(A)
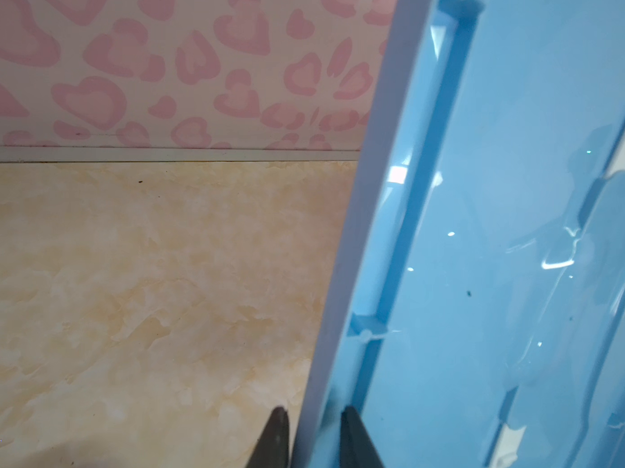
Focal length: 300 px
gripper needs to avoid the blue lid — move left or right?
Left.

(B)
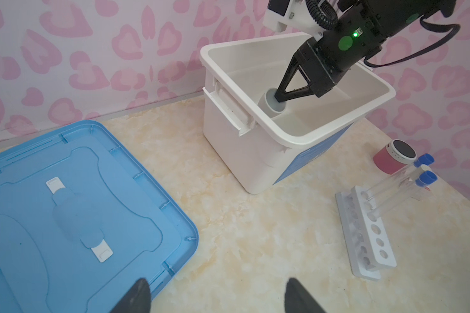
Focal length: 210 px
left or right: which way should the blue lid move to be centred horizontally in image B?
Right.

